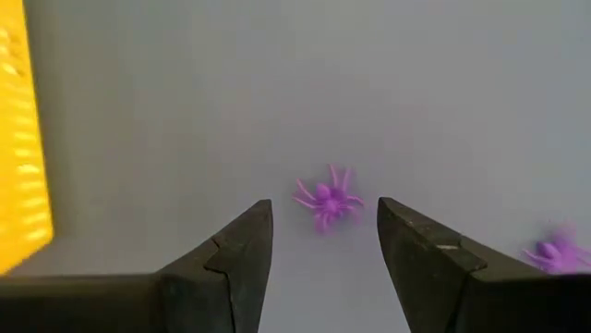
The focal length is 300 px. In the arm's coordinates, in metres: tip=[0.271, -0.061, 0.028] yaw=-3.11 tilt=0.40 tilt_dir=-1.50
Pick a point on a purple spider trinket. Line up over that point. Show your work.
Purple spider trinket: at (325, 201)
Spot straight below the gripper: (318, 207)
Error right in the image: about 0.003 m
Error up in the image: about 0.003 m
Image right, in the arm's axes = (cos(yaw), sin(yaw)) = (cos(-3.11), sin(-3.11)) = (-1.000, -0.032)
Image up, in the arm's axes = (-sin(yaw), cos(yaw)) = (0.032, -1.000)
Move = error right * image right + error up * image up = 0.003 * (-1.000, -0.032) + 0.003 * (0.032, -1.000) = (-0.003, -0.003) m
Target = tip + move = (0.271, -0.061) + (-0.003, -0.003) = (0.268, -0.064) m
Distance to move = sqrt((-0.003)^2 + (-0.003)^2) = 0.004 m
Lined up to begin with (within 0.02 m)? 0.004 < 0.02, so yes
